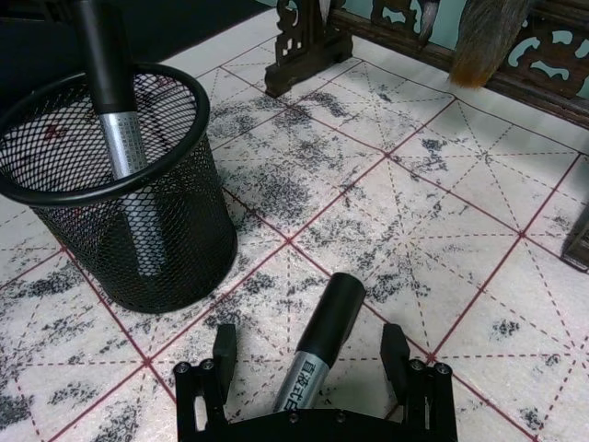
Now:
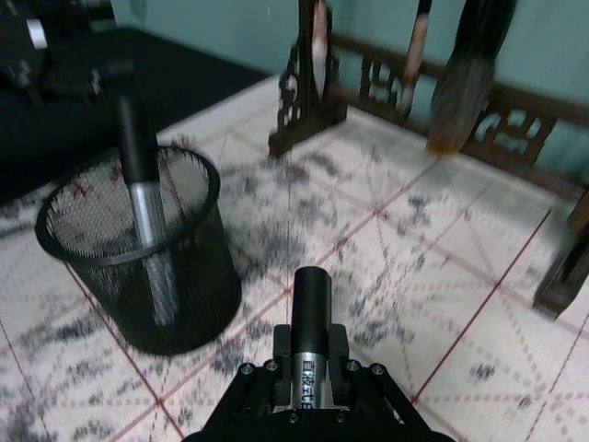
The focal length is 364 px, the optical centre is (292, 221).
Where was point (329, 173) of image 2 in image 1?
[333, 113]
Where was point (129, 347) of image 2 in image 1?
[112, 303]
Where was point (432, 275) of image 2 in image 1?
[449, 224]
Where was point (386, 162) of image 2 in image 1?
[397, 101]
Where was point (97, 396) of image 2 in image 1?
[77, 356]
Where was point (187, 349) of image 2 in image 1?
[177, 305]
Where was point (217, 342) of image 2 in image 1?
[211, 296]
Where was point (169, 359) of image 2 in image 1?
[158, 316]
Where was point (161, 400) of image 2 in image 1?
[149, 359]
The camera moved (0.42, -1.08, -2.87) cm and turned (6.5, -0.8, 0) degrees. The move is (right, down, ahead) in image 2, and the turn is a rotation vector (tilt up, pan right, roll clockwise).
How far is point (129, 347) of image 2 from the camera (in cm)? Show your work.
Match in image 1: (112, 303)
Lens distortion: small
Corrected for the turn = (112, 303) rotated by (-6.5, 0.8, 0) degrees = (113, 347)
Shift in x = 113 - 129 = -16 px
Pixels from centre = 113 - 292 = -179 px
Depth = (focal length × move right - pixels from centre × move ahead) / shift = (364 × 0.42 - (-179) × (-2.87)) / (-16) = (152.88 - 513.73) / (-16) = -360.85 / (-16) = 22.6 cm
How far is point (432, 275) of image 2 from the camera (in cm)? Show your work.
Match in image 1: (449, 224)
Lens distortion: small
Corrected for the turn = (449, 224) rotated by (-6.5, 0.8, 0) degrees = (456, 266)
Shift in x = 456 - 432 = 24 px
Pixels from centre = 456 - 292 = 164 px
Depth = (focal length × move right - pixels from centre × move ahead) / shift = (364 × 0.42 - 164 × (-2.87)) / 24 = (152.88 - (-470.68)) / 24 = 623.56 / 24 = 26.0 cm
